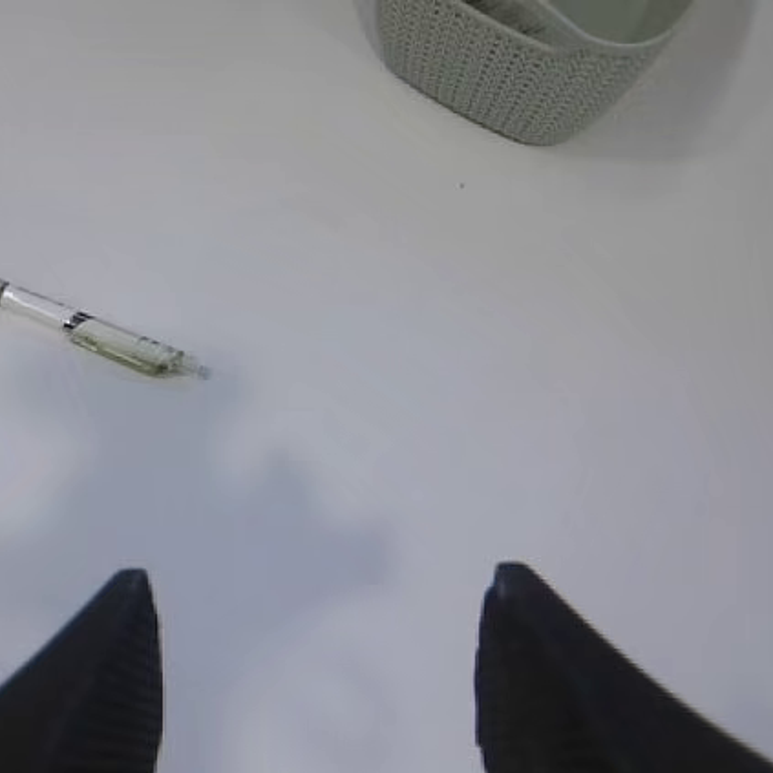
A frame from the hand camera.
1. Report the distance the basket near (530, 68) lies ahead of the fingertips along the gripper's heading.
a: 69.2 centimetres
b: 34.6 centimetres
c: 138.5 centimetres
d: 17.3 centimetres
b
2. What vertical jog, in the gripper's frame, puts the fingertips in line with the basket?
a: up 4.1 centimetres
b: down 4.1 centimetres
a
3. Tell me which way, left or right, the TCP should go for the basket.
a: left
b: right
b
